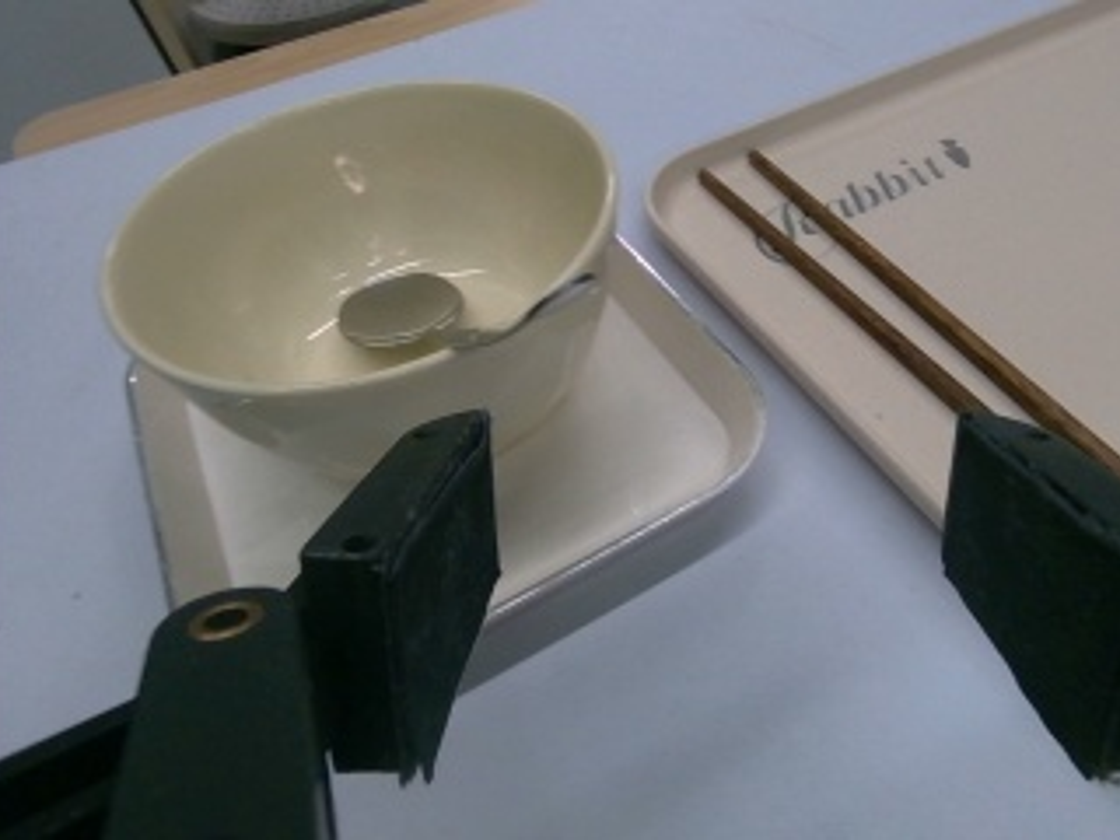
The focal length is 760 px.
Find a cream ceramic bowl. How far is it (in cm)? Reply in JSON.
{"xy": [446, 180], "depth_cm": 23.1}
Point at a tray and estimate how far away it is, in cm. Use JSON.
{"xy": [1111, 173], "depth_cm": 27.8}
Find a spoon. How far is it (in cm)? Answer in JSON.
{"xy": [404, 306], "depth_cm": 22.3}
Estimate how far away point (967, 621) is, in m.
0.18
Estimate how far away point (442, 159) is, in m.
0.23
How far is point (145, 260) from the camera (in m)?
0.18
